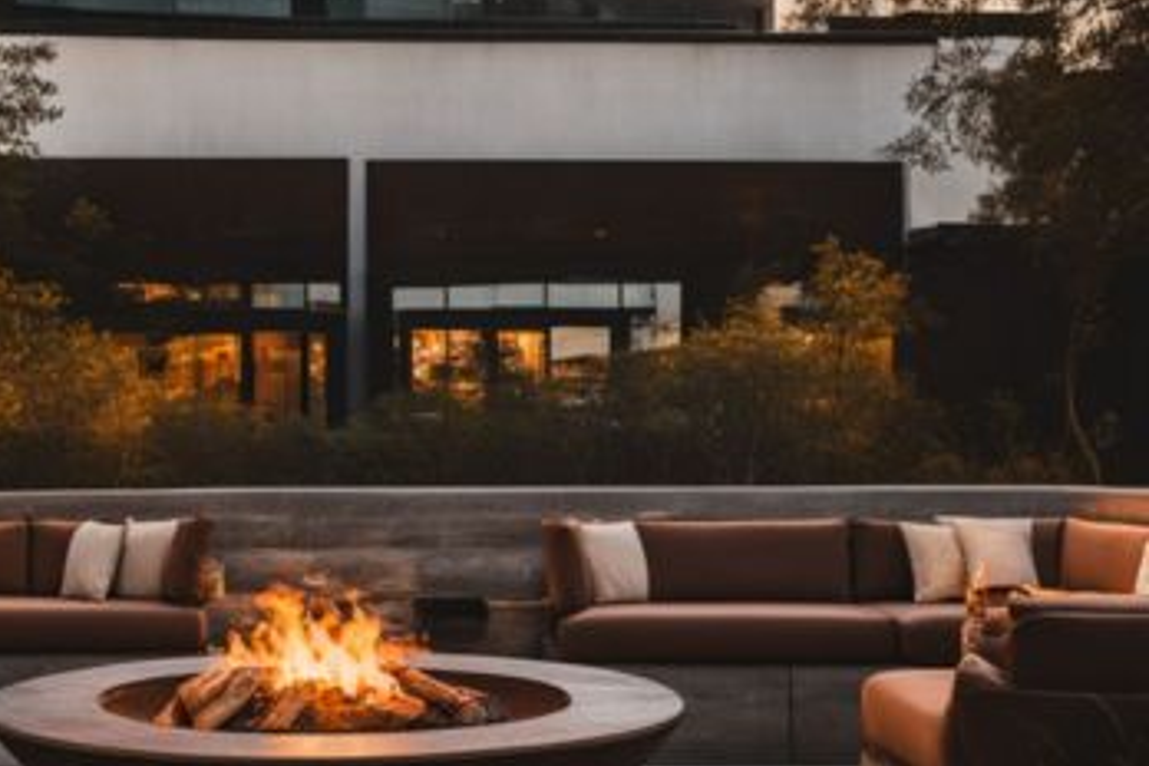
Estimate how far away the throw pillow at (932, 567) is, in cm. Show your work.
Endpoints: (926, 522), (942, 603)
True size ≈ 36.1 cm
Apparent size = √((942 - 926)² + (603 - 522)²) = 83 px
Focal length ≈ 2020 px
Distance from the camera = focal length × true size / apparent size = 2020 × 36.1 / 83 = 878.6 cm
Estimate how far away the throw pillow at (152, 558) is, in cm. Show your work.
Endpoints: (153, 520), (141, 598)
True size ≈ 35.5 cm
Apparent size = √((153 - 141)² + (598 - 520)²) = 79 px
Distance from the camera = focal length × true size / apparent size = 2020 × 35.5 / 79 = 907.7 cm
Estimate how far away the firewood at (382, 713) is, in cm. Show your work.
Endpoints: (325, 715), (428, 714)
True size ≈ 28.6 cm
Apparent size = √((428 - 325)² + (715 - 714)²) = 103 px
Distance from the camera = focal length × true size / apparent size = 2020 × 28.6 / 103 = 560.9 cm
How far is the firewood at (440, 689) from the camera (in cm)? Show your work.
Endpoints: (396, 675), (483, 710)
True size ≈ 27.0 cm
Apparent size = √((483 - 396)² + (710 - 675)²) = 94 px
Distance from the camera = focal length × true size / apparent size = 2020 × 27.0 / 94 = 580.2 cm
